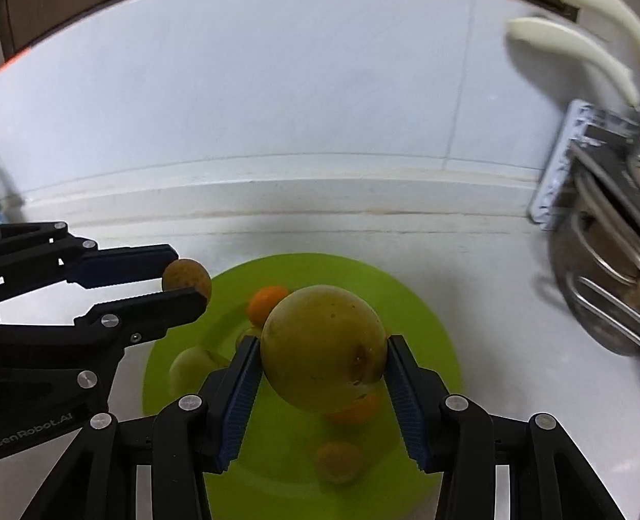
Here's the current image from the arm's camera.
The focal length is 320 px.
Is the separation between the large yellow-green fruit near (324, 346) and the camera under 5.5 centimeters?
No.
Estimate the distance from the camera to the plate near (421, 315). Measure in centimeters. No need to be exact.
Around 23 centimeters.
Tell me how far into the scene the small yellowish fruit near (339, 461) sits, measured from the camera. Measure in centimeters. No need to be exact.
Around 15 centimeters.
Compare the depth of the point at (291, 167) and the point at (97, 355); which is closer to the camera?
The point at (97, 355).
